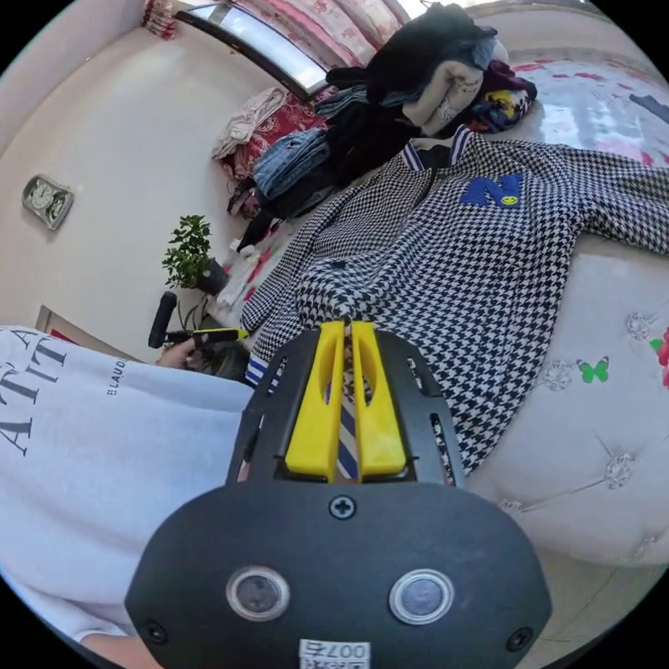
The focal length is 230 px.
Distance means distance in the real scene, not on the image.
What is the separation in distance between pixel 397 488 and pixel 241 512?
38 millimetres

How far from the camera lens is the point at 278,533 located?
0.040 meters

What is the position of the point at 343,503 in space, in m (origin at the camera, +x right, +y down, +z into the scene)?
(0.002, 0.040, 0.047)

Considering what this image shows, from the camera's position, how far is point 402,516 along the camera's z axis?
0.042 m

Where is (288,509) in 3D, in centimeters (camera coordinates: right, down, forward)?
(-1.1, 4.1, 4.4)

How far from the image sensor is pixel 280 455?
0.062 meters

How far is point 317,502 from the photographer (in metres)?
0.046

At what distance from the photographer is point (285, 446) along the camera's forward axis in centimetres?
6.5

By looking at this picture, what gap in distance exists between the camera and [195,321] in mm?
1305

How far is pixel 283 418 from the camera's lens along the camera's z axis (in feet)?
0.236

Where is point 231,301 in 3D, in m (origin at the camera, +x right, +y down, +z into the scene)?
(-0.439, -0.138, 0.926)

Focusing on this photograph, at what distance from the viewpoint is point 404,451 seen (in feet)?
0.205

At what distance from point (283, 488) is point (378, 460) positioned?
0.028 metres

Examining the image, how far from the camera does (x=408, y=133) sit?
1.703 feet
